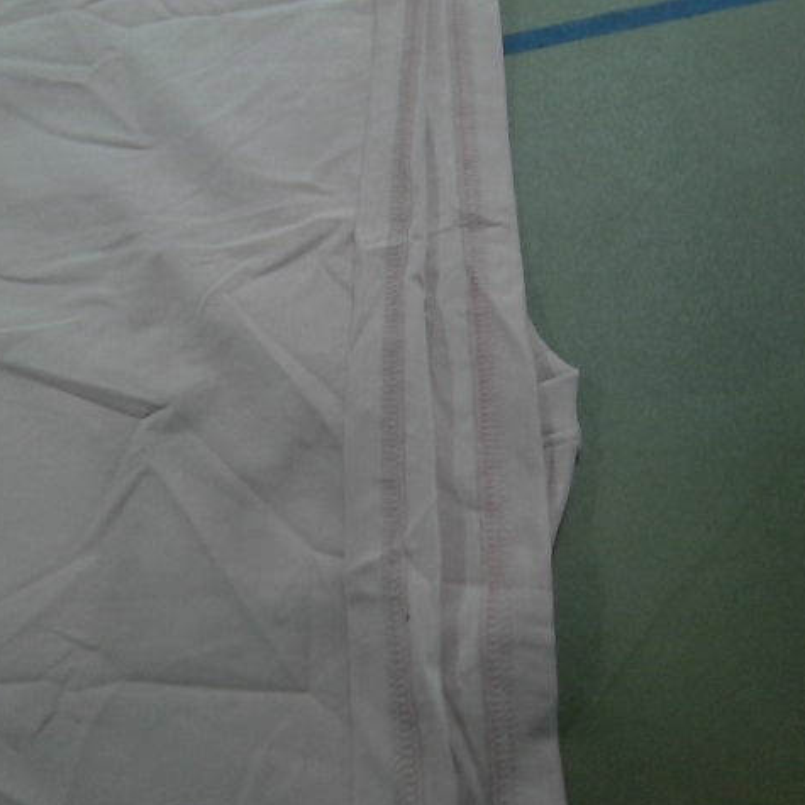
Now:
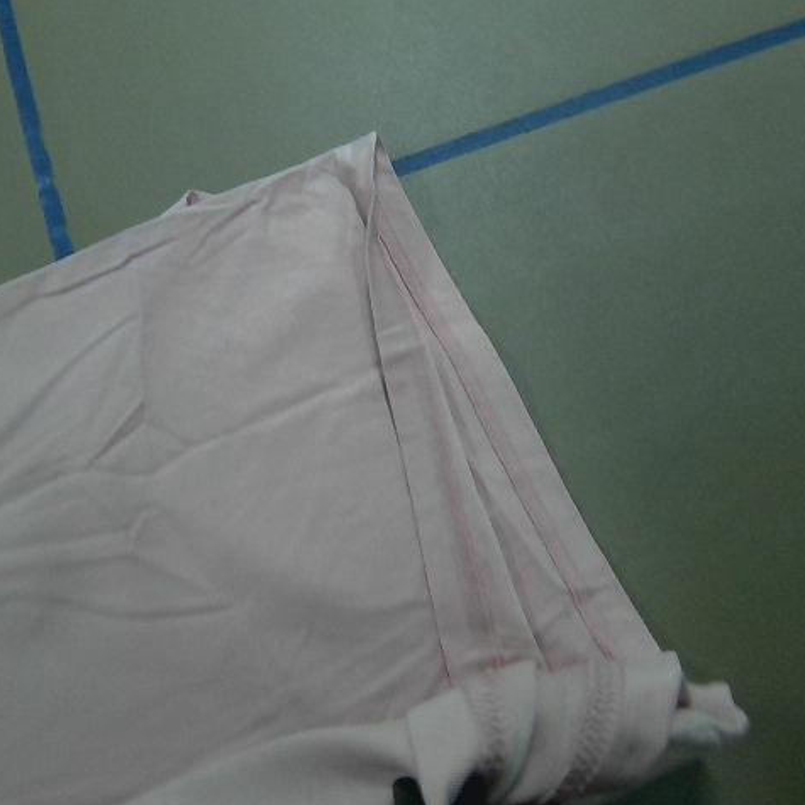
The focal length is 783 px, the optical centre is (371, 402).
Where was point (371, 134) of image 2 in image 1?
out of view
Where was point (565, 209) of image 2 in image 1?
[718, 107]
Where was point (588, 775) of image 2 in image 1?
out of view
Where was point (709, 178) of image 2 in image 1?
out of view
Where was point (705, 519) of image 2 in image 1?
out of view
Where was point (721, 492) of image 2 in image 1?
out of view
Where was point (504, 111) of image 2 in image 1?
out of view
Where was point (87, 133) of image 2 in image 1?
out of view
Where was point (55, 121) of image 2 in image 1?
out of view
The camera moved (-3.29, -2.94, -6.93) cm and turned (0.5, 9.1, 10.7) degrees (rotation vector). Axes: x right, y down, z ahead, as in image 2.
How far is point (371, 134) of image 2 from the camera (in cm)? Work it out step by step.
Same point in image 1: out of view, so can't triangulate
Depth by eye: about 37.9 cm
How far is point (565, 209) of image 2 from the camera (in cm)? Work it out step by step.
Same point in image 1: (718, 107)
Lens distortion: small
Without the rotation = (718, 107) rotated by (-0.5, -9.1, -10.7) degrees = (522, 84)
Parallax in y = 84 - 209 = -125 px
Pixels from centre = 84 - 402 = -318 px
Depth = (focal length * move down - pixels from centre * move ahead) / parallax = (783 * (-2.94) - (-318) * (-6.93)) / (-125) = (-2302.02 - 2203.74) / (-125) = -4505.76 / (-125) = 36.0 cm
